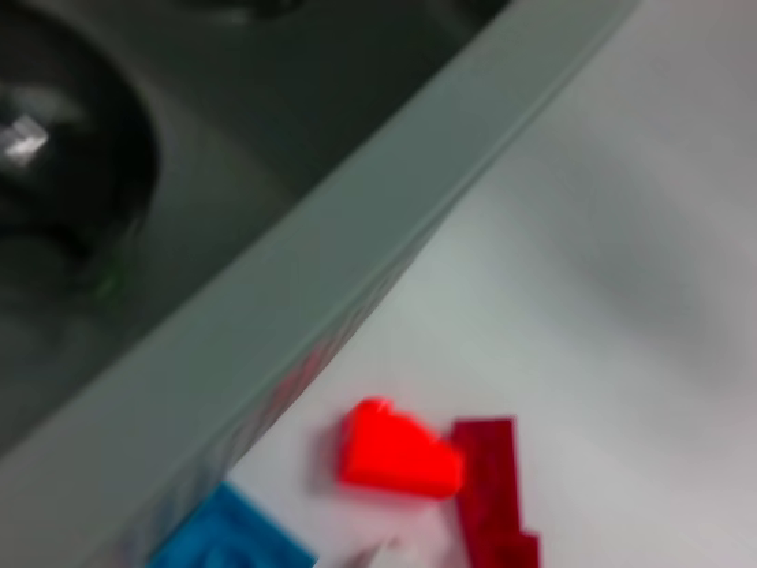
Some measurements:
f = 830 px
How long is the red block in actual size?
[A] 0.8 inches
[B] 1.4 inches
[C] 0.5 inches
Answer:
B
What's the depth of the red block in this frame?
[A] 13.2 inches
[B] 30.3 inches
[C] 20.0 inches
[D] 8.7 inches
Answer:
D
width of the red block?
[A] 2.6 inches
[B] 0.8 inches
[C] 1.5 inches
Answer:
B
